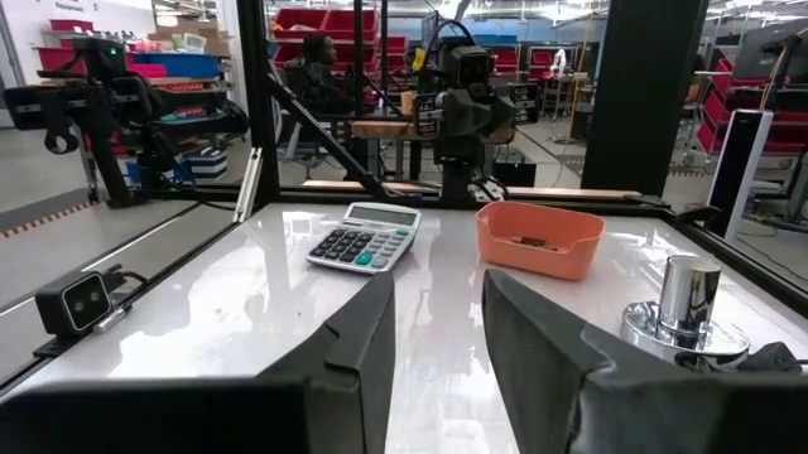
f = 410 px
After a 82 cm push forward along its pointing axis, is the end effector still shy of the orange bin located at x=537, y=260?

No.

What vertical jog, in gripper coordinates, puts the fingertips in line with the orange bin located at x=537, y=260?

16.3 cm down.

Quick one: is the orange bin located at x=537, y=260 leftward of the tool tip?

No.

